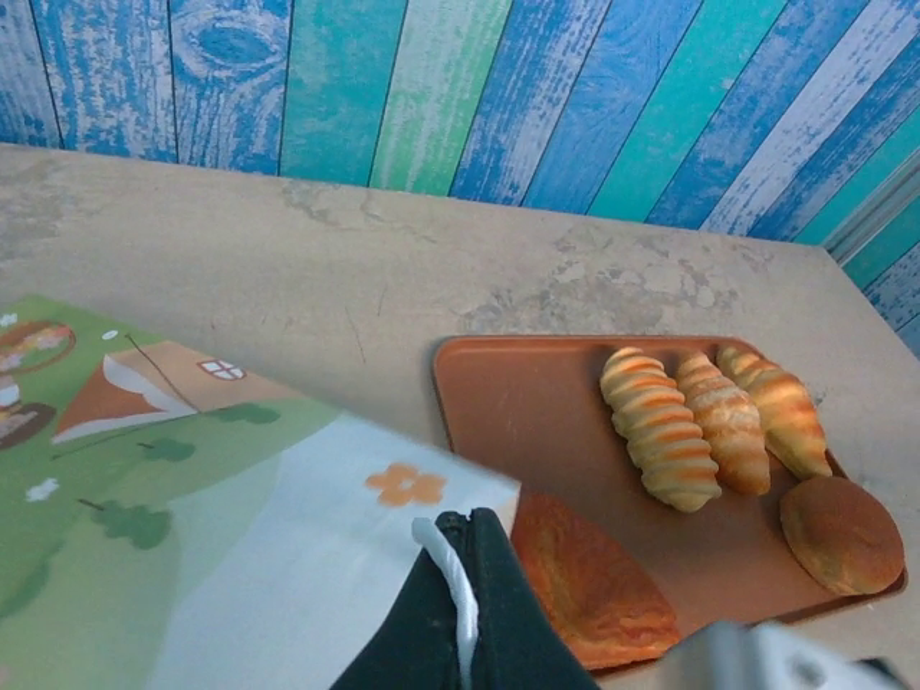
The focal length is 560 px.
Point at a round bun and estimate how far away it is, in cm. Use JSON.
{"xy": [841, 532], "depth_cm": 43.0}
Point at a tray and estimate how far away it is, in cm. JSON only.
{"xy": [525, 410], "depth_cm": 46.5}
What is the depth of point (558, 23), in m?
0.53
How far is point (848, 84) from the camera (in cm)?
65.7
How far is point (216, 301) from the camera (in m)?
0.44
